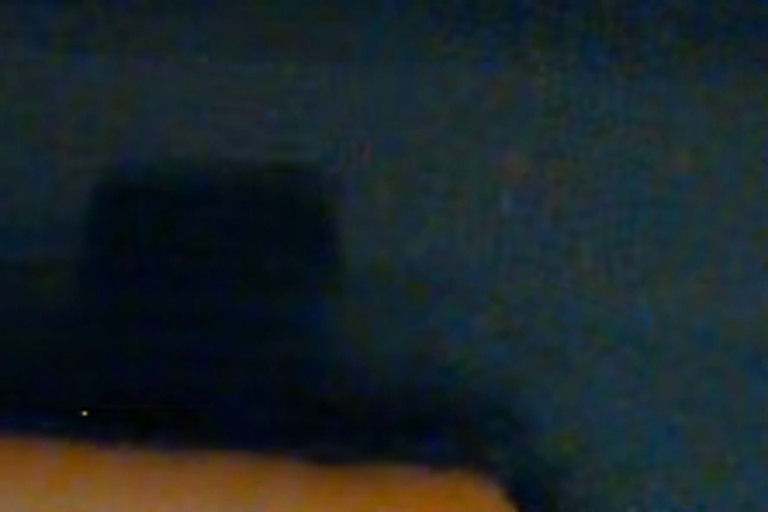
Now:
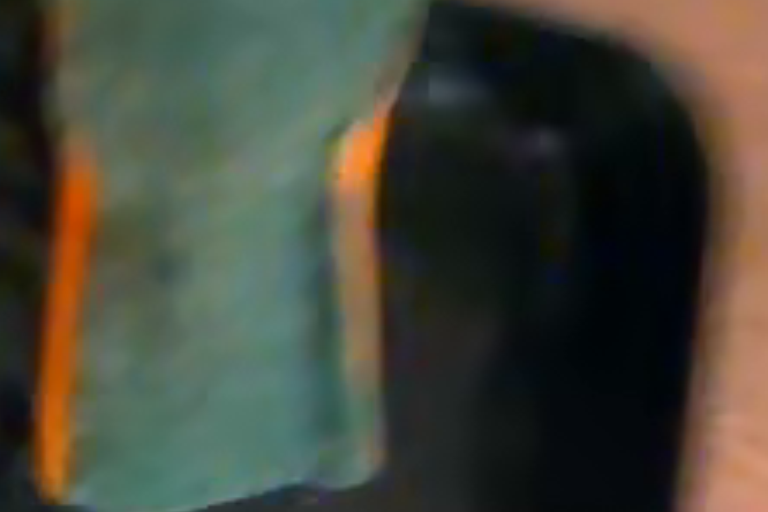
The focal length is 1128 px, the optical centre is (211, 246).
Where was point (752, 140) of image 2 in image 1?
out of view
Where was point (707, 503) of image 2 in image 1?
out of view
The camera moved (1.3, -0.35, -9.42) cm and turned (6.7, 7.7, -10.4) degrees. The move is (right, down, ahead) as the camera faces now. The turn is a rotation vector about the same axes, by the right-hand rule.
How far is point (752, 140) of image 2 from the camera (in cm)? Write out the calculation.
In image 1: out of view, so can't triangulate
Depth: about 23.2 cm
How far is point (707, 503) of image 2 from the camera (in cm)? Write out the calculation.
In image 1: out of view, so can't triangulate
Depth: about 21.8 cm
